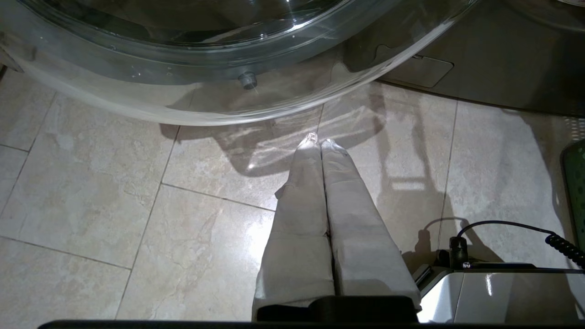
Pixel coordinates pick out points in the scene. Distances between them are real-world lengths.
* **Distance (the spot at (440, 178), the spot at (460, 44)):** 31.0 centimeters.
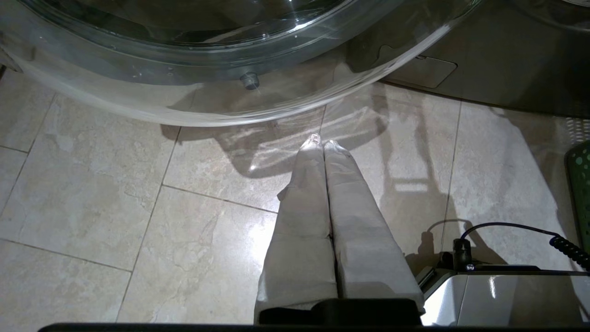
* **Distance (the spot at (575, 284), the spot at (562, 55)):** 40.1 centimeters.
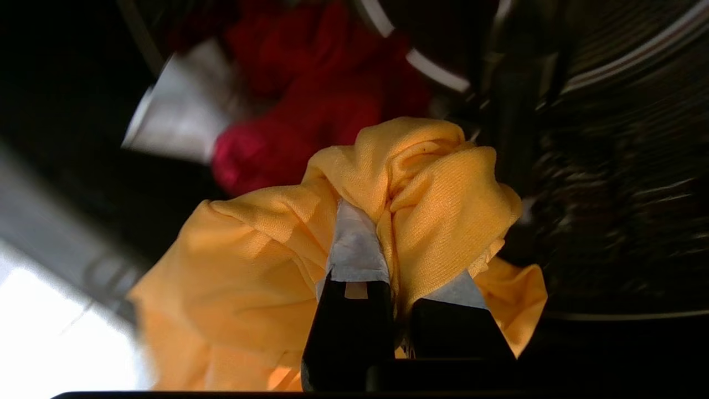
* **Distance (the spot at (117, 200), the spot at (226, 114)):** 9.7 centimeters.
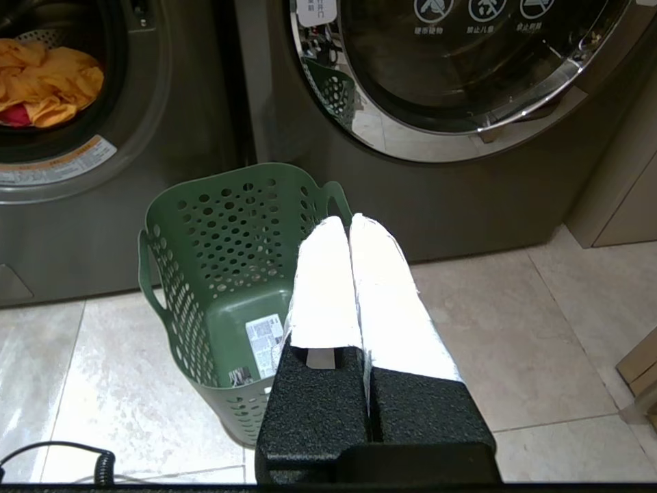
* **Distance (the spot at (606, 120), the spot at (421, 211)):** 35.0 centimeters.
